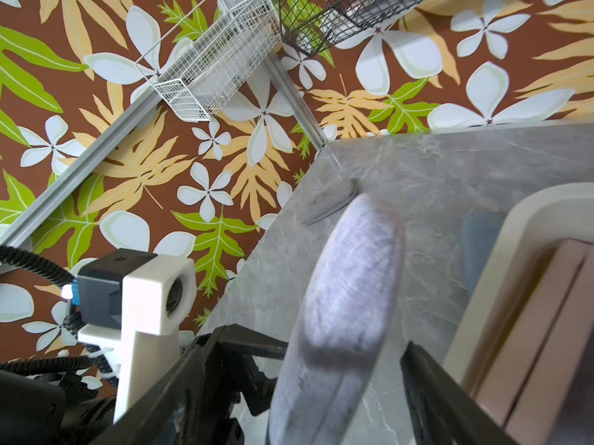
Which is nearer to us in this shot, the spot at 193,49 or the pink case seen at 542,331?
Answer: pink case seen at 542,331
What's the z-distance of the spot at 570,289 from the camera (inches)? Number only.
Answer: 6.8
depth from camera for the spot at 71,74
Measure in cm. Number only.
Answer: 46.4
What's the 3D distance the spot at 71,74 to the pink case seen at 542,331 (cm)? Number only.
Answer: 72.8
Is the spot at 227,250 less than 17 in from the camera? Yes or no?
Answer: no
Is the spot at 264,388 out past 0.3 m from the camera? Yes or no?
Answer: no
